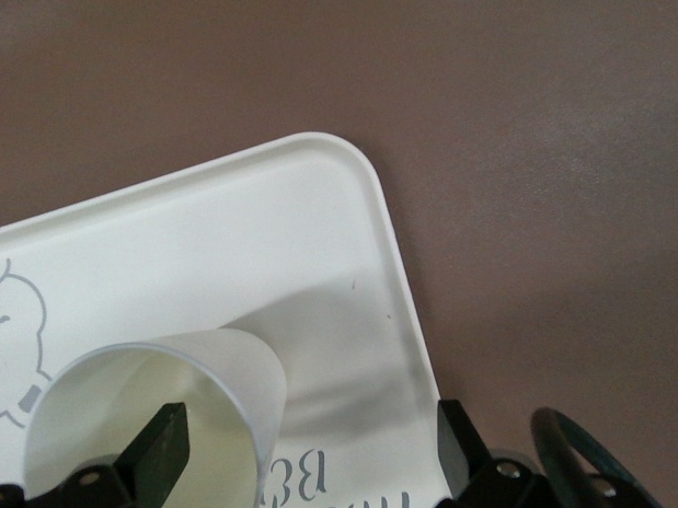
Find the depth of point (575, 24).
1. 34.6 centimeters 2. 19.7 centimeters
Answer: 2.
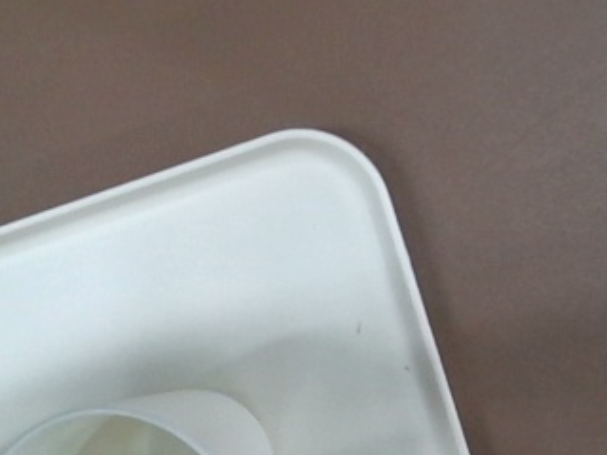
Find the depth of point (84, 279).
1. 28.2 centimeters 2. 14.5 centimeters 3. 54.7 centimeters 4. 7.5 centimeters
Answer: 1.
